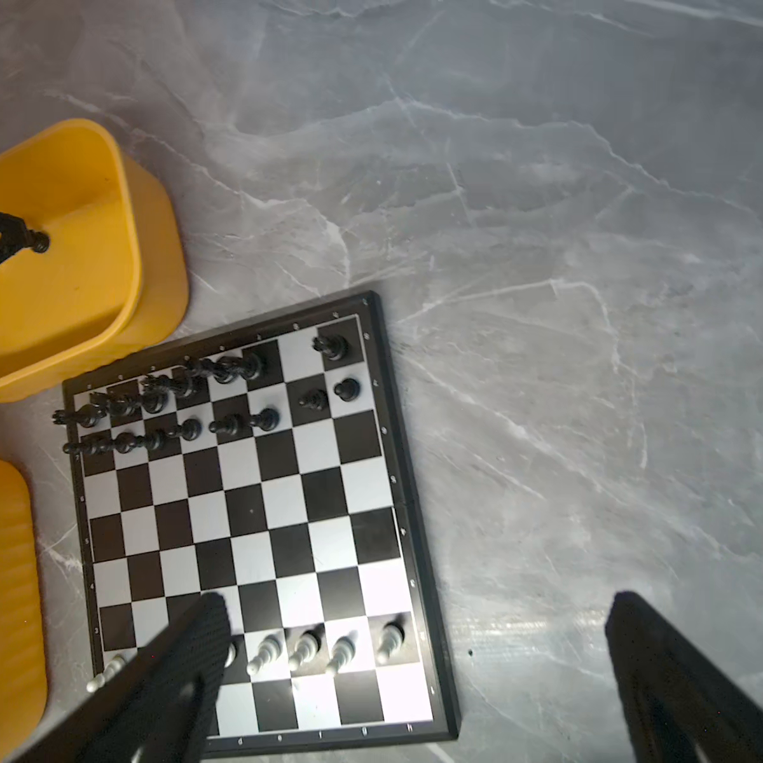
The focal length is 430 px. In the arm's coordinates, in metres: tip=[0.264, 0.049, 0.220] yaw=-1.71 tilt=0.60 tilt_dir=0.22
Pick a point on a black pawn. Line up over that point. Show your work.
Black pawn: at (348, 388)
Going straight down, the gripper lands at: (483, 473)
Offset right in the picture ~ -0.090 m
Offset up in the picture ~ 0.056 m
Picture right, in the arm's axes = (cos(yaw), sin(yaw)) = (cos(-1.71), sin(-1.71)) = (-0.139, -0.990)
Picture up, in the arm's axes = (-sin(yaw), cos(yaw)) = (0.990, -0.139)
Move = offset right * picture right + offset up * picture up = -0.090 * (-0.139, -0.990) + 0.056 * (0.990, -0.139) = (0.068, 0.081) m
Goal = tip + move = (0.264, 0.049) + (0.068, 0.081) = (0.332, 0.130) m
Length of the move = sqrt(0.068**2 + 0.081**2) = 0.106 m
Already lined up (within 0.02 m)? 0.106 >= 0.02, so no
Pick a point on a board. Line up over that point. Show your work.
Board: at (280, 520)
Going straight down, the gripper lands at: (483, 473)
Offset right in the picture ~ -0.145 m
Offset up in the picture ~ -0.031 m
Picture right, in the arm's axes = (cos(yaw), sin(yaw)) = (cos(-1.71), sin(-1.71)) = (-0.139, -0.990)
Picture up, in the arm's axes = (-sin(yaw), cos(yaw)) = (0.990, -0.139)
Move = offset right * picture right + offset up * picture up = -0.145 * (-0.139, -0.990) + (-0.031) * (0.990, -0.139) = (-0.011, 0.148) m
Goal = tip + move = (0.264, 0.049) + (-0.011, 0.148) = (0.253, 0.197) m
Length of the move = sqrt((-0.011)**2 + 0.148**2) = 0.148 m
Already lined up (within 0.02 m)? 0.148 >= 0.02, so no
